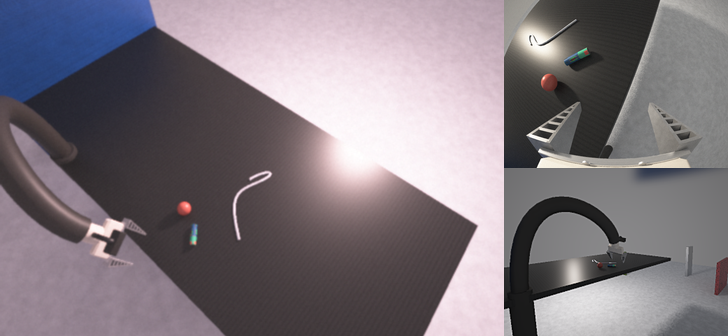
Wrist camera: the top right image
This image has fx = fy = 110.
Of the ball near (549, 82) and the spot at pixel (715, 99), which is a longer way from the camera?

spot at pixel (715, 99)

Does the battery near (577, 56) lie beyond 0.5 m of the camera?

no

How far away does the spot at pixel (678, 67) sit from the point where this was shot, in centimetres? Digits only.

98.7

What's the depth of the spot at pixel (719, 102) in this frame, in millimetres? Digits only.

805

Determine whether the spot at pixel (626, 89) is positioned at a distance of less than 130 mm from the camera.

no

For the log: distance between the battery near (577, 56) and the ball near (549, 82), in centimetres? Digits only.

8.8

